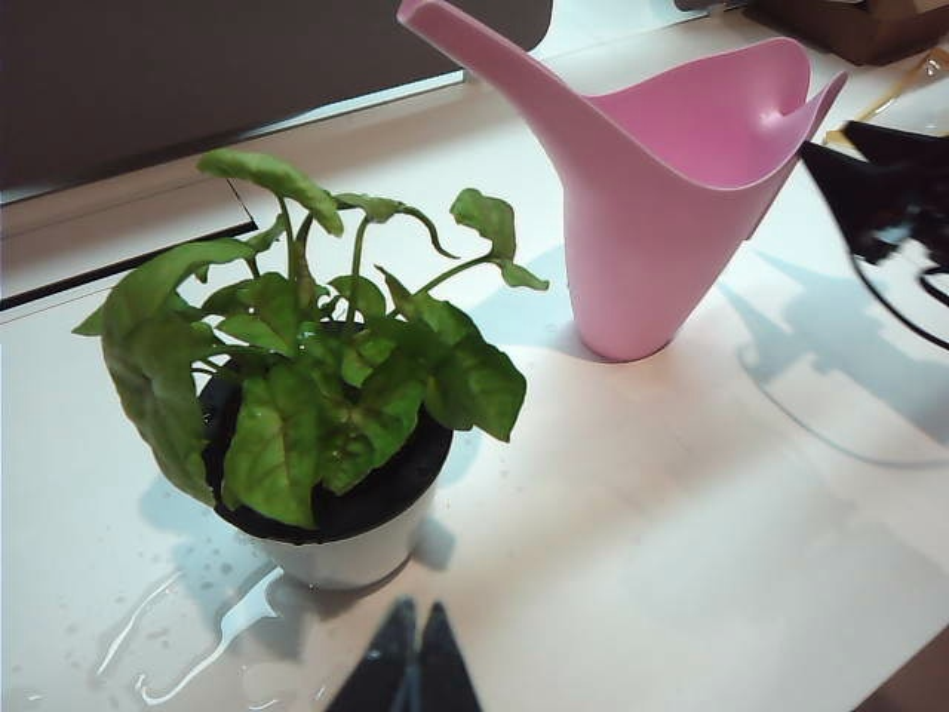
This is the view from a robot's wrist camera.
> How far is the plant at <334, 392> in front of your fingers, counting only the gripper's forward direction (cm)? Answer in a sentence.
In the pointing direction, the distance still to close between the jaws and the plant at <334, 392> is 16.2 cm.
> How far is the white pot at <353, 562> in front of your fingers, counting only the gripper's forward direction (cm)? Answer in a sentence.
In the pointing direction, the distance still to close between the jaws and the white pot at <353, 562> is 19.6 cm.
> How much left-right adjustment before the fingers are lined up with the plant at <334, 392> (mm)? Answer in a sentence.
The arm's lateral step to align the jaws with the plant at <334, 392> is 53 mm left.
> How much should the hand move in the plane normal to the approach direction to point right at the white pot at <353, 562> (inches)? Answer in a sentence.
To center the white pot at <353, 562> on the tool axis, the gripper moves 2.5 in left and 7.5 in down.
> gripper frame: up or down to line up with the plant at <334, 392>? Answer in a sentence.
For pointing at the plant at <334, 392>, the required vertical shift in gripper coordinates is down.
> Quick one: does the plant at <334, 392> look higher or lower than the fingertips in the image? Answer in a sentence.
In the image, the plant at <334, 392> appears higher than the fingertips.
